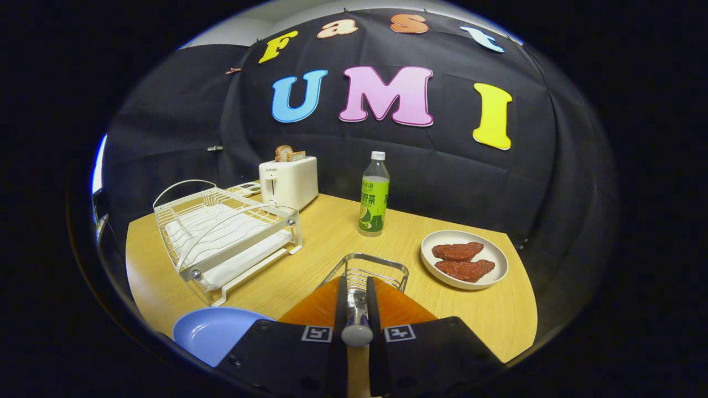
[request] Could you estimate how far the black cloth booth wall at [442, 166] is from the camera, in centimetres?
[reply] 57.5 centimetres
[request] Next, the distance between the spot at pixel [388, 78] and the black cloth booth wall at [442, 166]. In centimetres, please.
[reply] 43.5 centimetres
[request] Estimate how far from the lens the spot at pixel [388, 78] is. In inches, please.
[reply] 19.9 inches
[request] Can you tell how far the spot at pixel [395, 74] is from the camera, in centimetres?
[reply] 49.2 centimetres
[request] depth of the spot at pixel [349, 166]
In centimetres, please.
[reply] 68.1 centimetres
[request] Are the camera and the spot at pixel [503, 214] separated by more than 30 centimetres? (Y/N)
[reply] Y
